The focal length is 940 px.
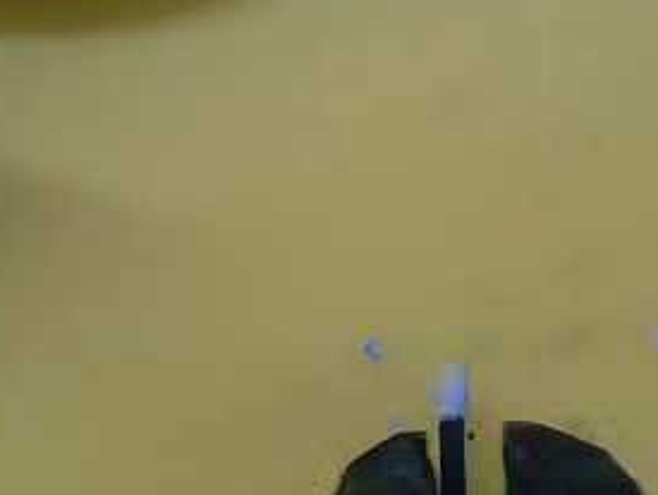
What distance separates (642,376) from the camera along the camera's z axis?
4.58 inches

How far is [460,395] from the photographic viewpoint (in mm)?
116

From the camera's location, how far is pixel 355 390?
0.118m

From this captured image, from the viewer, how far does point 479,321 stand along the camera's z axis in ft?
0.409

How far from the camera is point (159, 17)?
18.3cm

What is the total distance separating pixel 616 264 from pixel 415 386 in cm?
3.6

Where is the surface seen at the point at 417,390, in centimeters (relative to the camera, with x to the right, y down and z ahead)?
(1.2, 1.8, 11.7)

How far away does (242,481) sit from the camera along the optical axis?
0.362ft

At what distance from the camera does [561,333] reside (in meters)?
0.122

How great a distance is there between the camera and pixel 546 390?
0.380 feet

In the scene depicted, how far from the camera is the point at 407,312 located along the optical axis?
127 millimetres

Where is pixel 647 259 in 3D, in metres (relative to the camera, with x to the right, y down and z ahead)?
(0.046, 0.002, 0.130)

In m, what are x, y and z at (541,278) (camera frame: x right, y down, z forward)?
(0.030, 0.004, 0.129)
